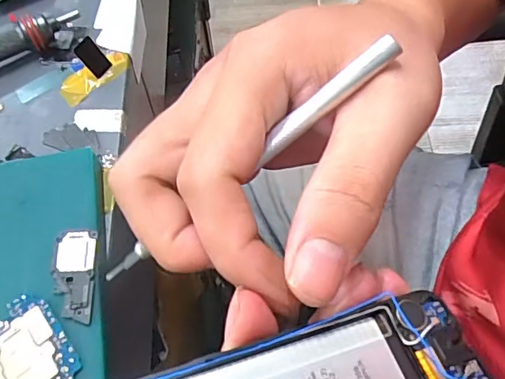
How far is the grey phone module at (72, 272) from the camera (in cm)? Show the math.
Endpoints: (75, 230), (72, 320)
Real size ≈ 3.9 cm
Size in the image = √((75 − 72)² + (320 − 230)²) = 90 px
Focal length ≈ 490 px
Depth = focal length × real size ÷ size in the image = 490 × 3.9 ÷ 90 = 21.2 cm
